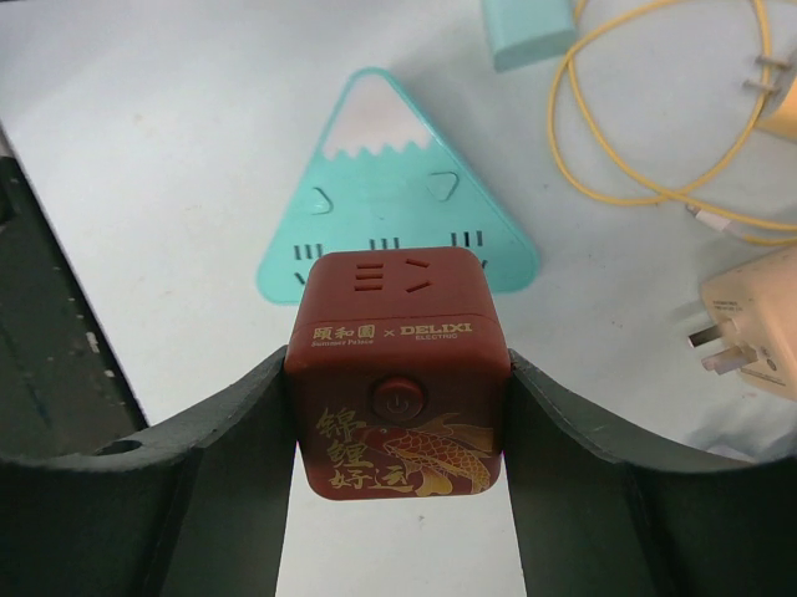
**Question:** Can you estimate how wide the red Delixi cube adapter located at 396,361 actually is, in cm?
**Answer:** roughly 5.3 cm

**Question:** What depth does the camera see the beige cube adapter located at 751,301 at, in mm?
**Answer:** roughly 198 mm

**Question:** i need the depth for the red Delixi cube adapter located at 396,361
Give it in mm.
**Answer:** roughly 113 mm

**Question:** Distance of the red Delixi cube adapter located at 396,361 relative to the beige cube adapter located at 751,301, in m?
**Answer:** roughly 0.168 m

